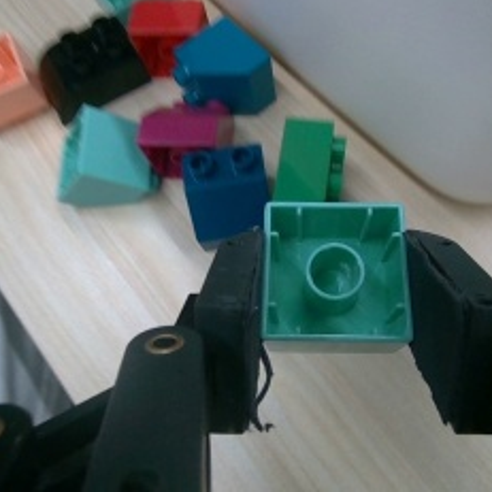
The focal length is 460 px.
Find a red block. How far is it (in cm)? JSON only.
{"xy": [167, 30], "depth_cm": 20.0}
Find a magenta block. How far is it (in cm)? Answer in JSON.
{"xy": [182, 130], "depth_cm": 18.2}
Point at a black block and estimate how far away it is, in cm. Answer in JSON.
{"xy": [96, 62], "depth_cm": 21.1}
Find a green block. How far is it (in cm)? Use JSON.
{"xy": [335, 275], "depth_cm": 10.0}
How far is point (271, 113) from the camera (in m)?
0.220
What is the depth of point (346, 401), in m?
0.175
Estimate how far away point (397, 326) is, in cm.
9.2
